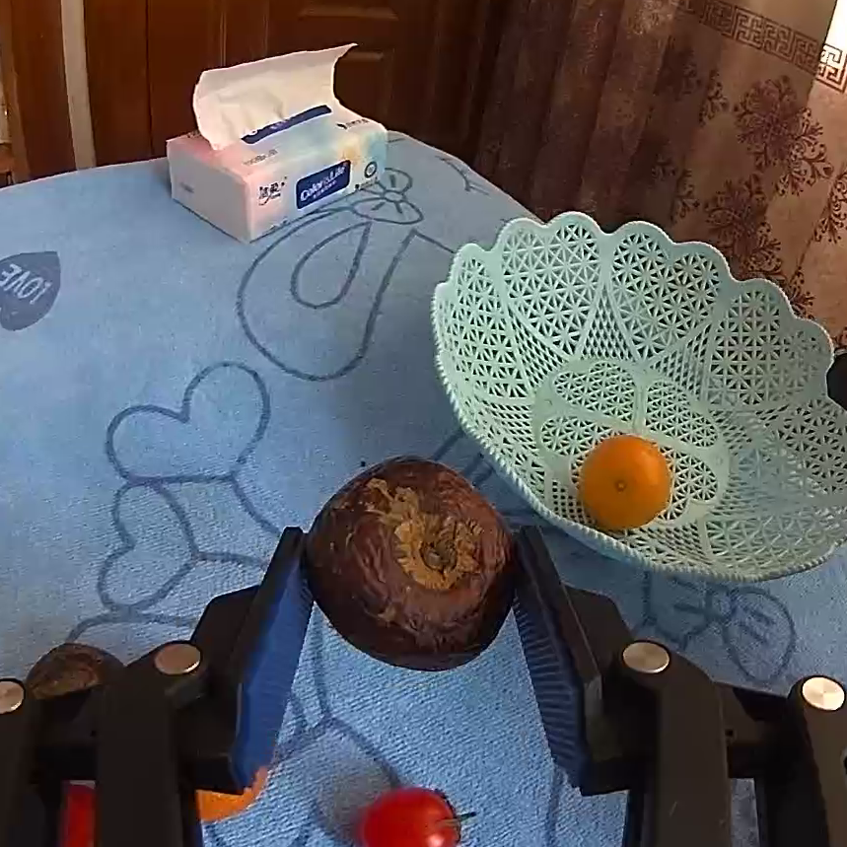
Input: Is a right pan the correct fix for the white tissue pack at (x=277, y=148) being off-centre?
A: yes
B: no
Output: B: no
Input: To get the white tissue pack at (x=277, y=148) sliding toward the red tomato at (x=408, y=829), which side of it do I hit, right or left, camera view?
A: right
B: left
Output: B: left
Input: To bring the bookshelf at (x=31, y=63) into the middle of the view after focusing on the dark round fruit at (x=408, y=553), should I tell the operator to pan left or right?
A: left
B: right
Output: A: left
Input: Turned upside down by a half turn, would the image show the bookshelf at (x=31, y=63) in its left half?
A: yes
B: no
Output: B: no
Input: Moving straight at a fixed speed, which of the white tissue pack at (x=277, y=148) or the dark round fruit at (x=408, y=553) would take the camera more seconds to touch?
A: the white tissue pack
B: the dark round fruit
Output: A: the white tissue pack
